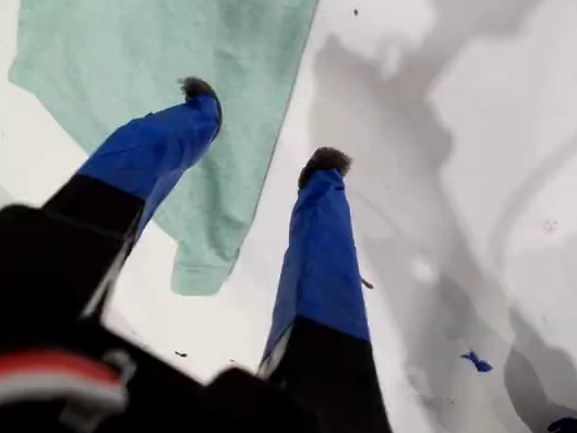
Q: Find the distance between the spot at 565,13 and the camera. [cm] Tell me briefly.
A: 20.9 cm.
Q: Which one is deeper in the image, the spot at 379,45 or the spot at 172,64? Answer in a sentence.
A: It would be the spot at 172,64.
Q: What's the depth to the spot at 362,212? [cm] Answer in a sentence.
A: That's 27.1 cm.
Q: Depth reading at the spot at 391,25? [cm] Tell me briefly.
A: Approximately 23.9 cm.
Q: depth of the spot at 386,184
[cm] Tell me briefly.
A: Around 26.1 cm.
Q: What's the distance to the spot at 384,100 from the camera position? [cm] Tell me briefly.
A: About 25.0 cm from the camera.
